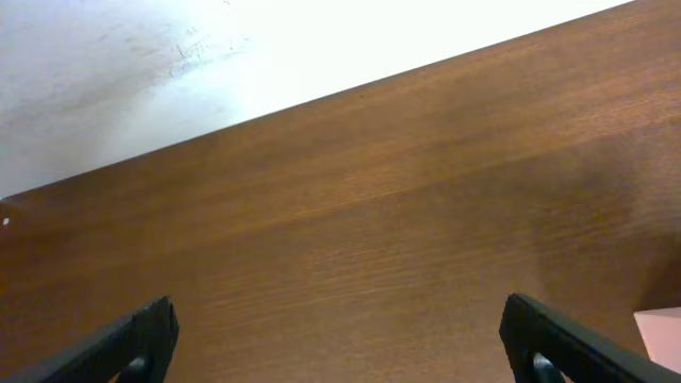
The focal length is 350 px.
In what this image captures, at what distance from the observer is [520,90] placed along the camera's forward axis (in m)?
0.40

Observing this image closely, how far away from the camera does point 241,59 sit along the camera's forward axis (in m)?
0.36

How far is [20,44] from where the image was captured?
298mm

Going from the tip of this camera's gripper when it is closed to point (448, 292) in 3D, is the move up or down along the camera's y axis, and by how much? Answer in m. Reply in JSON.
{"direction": "down", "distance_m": 0.069}

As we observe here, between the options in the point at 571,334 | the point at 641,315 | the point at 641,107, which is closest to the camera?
the point at 571,334

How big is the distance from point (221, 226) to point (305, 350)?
180 millimetres

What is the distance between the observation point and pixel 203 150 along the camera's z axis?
0.47m

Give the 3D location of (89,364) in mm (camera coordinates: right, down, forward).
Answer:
(-47, 32, 64)

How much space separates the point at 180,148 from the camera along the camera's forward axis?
478 mm

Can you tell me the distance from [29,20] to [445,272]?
0.43 metres

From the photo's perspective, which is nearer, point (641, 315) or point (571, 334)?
point (571, 334)

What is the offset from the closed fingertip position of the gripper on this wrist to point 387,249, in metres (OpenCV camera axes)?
(0.051, 0.029, 0.284)

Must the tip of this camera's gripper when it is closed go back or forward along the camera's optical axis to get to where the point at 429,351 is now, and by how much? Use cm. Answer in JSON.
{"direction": "forward", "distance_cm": 24.8}

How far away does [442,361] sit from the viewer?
339 millimetres

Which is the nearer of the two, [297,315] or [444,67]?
[297,315]

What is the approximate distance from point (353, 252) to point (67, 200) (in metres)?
0.43

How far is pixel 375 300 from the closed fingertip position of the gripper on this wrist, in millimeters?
287

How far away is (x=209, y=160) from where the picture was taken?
0.46 meters

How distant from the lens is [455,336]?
342 mm

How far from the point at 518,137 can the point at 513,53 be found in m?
0.11

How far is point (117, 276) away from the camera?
1.460 feet

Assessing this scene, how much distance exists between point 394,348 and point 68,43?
0.42 meters

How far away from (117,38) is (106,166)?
0.842 ft

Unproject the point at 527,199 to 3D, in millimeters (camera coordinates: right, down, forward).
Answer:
(195, 7, 362)

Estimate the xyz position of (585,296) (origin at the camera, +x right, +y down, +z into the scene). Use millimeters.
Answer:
(233, 99, 327)

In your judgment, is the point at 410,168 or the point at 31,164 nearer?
the point at 410,168

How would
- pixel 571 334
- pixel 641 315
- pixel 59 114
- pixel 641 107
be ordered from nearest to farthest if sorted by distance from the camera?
1. pixel 571 334
2. pixel 641 315
3. pixel 641 107
4. pixel 59 114
